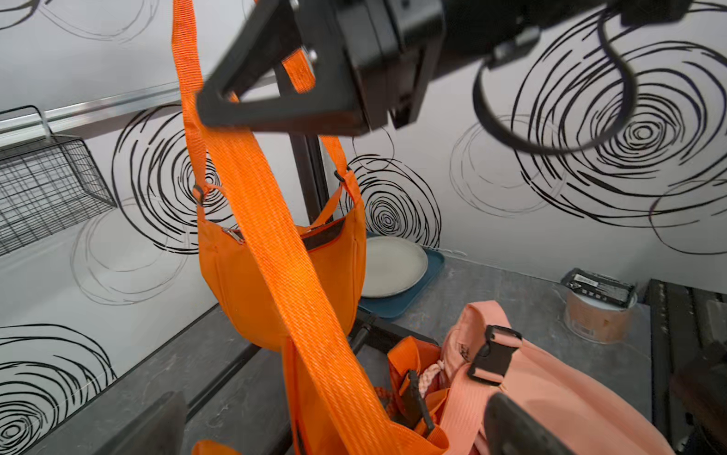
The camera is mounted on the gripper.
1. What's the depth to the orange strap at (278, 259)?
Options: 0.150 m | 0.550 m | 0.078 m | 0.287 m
0.150 m
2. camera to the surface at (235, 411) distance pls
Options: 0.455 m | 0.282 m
0.455 m
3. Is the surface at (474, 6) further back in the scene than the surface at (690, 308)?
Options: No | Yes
No
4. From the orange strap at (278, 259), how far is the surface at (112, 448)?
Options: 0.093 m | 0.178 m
0.093 m
